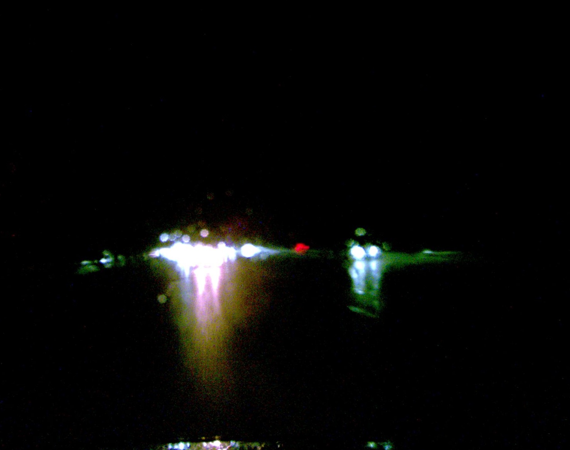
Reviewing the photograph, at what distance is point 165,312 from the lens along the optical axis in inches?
369

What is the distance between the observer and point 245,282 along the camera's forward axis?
53.6 feet

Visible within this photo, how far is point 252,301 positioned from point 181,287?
5690 millimetres

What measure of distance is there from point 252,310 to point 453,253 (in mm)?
20473

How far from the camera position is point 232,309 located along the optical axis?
31.9 feet

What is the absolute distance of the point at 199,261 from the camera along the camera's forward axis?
3125 centimetres

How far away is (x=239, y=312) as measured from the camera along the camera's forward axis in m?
9.21

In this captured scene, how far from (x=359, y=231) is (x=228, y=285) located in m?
13.1

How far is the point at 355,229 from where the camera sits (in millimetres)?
2943

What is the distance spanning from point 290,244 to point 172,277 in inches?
769

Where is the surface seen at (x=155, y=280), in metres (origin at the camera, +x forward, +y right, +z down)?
(19.21, -6.86, 2.95)

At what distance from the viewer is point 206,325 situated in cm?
773

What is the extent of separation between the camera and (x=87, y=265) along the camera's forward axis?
21209 mm

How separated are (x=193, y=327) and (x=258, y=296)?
445 cm

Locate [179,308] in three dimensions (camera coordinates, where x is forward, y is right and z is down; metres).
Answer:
(10.08, -2.89, 2.33)

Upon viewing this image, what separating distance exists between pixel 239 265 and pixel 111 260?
35.2ft

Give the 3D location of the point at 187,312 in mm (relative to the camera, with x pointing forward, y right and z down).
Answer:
(9425, -2503, 2257)

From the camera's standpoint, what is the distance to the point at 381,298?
35.7 feet
